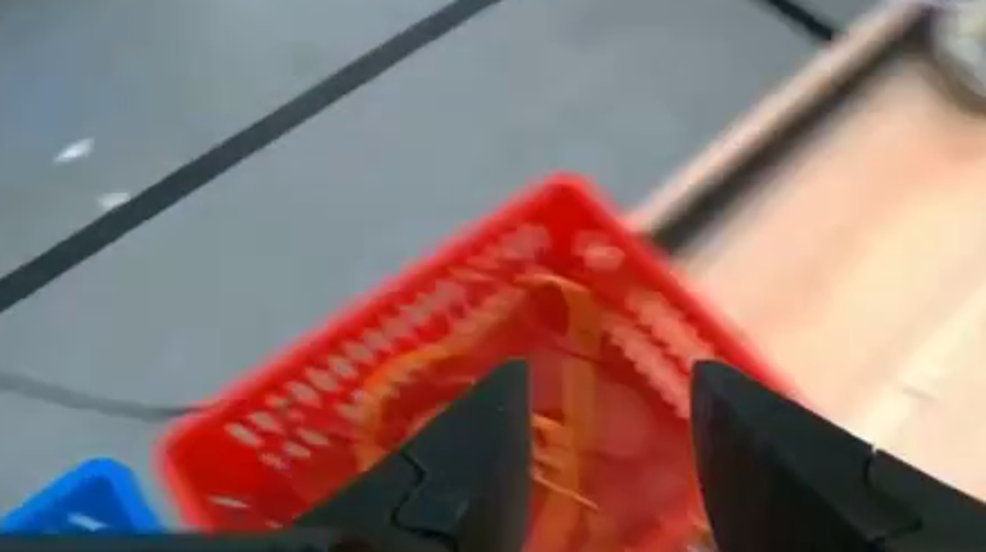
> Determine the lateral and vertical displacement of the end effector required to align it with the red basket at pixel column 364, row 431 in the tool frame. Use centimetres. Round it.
7 cm left, then 8 cm down.
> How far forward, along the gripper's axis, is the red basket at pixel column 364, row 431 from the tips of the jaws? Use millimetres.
114 mm.
